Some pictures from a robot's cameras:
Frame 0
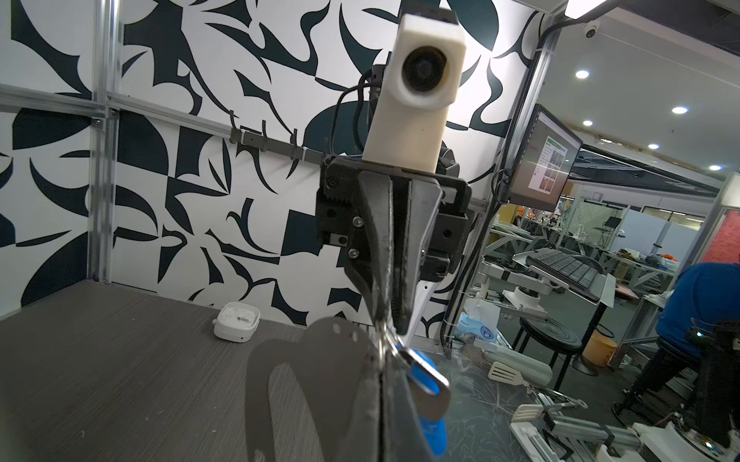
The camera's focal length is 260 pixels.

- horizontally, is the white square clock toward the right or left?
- Left.
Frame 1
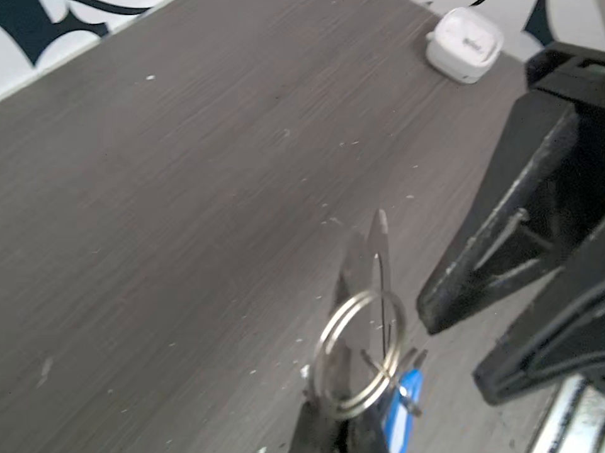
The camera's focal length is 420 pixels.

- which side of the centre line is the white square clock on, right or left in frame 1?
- Right.
